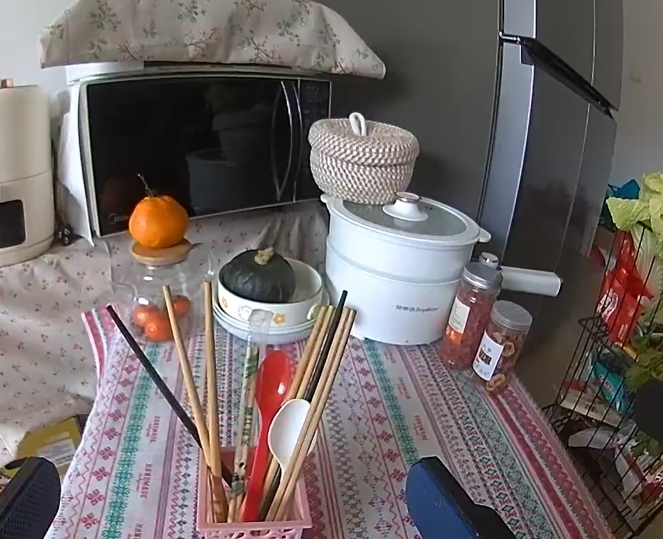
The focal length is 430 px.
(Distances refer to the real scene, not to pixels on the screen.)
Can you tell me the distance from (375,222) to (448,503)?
1.692ft

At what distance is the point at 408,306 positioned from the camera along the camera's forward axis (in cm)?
59.1

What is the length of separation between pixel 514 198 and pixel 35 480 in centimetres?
81.4

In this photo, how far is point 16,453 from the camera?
1.643ft

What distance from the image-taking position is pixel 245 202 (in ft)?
2.496

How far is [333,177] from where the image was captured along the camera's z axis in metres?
0.632

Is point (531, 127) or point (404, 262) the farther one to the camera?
point (531, 127)

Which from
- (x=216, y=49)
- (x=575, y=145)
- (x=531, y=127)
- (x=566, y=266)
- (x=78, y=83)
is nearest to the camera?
(x=78, y=83)

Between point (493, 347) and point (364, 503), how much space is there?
0.274m

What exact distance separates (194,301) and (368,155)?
34.4 centimetres

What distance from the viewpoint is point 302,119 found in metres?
0.754

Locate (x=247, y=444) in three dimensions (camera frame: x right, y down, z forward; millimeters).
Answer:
(-60, 130, 295)

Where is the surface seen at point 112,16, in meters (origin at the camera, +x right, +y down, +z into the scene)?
(-0.265, -0.360, 0.452)

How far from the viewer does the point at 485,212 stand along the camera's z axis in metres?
0.800

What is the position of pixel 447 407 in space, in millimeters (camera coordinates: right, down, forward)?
(158, 172, 526)

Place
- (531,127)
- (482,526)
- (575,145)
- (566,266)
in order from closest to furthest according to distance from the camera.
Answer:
(482,526), (531,127), (575,145), (566,266)

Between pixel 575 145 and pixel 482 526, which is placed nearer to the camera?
pixel 482 526

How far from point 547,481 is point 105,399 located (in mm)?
543

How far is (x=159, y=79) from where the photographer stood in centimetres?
55.7

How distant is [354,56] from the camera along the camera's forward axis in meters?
0.727

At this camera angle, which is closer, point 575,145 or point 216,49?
point 216,49

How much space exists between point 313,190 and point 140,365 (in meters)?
0.490

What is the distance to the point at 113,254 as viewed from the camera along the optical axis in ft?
2.127
